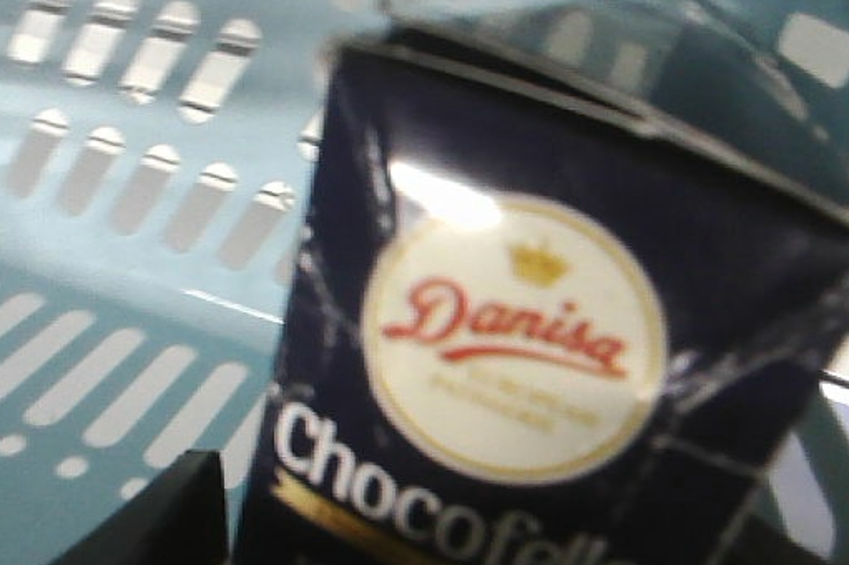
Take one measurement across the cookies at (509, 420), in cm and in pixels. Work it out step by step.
Real size ≈ 4.6 cm
Opposite edges: (274, 369), (761, 475)
Size in pixels = √((761 − 274)² + (475 − 369)²) = 498 px
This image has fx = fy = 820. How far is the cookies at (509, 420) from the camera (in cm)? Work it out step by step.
Depth = focal length × real size / size in pixels = 820 × 4.6 / 498 = 7.6 cm
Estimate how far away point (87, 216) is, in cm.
25.4
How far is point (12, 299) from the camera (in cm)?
25.0
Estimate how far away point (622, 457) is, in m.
0.074
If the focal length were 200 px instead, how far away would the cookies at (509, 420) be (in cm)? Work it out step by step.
Depth = focal length × real size / size in pixels = 200 × 4.6 / 498 = 1.8 cm
